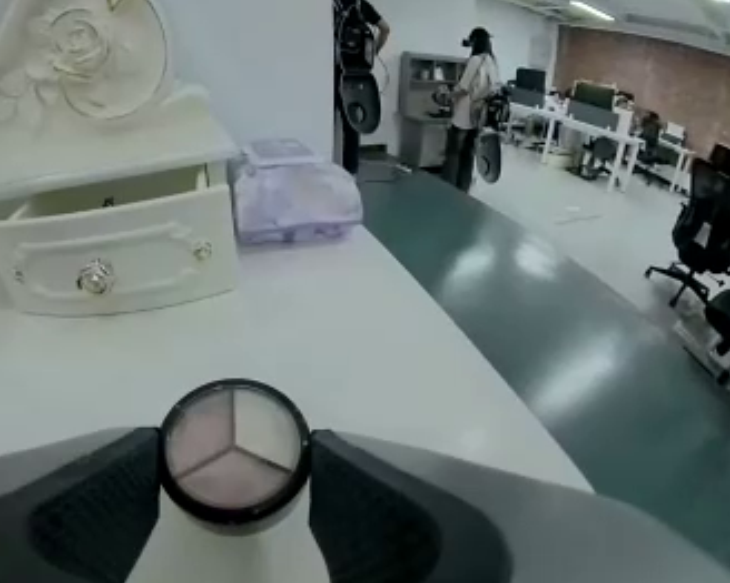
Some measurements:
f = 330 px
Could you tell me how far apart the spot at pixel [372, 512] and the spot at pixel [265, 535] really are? About 7.0cm apart.
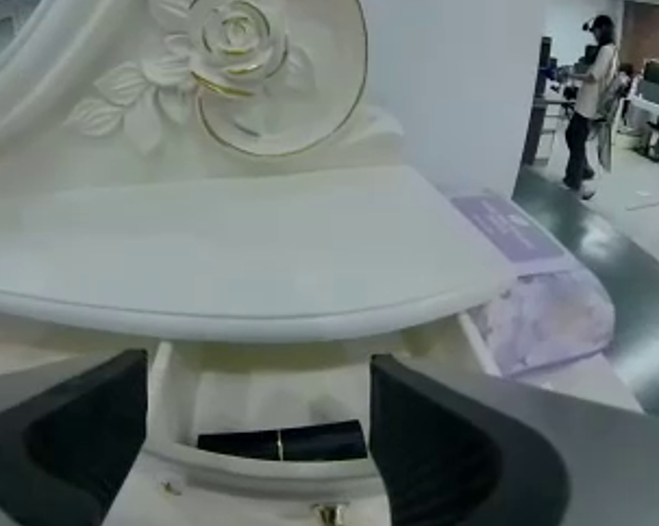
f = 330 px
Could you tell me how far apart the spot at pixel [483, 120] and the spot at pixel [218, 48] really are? About 23.5cm apart.
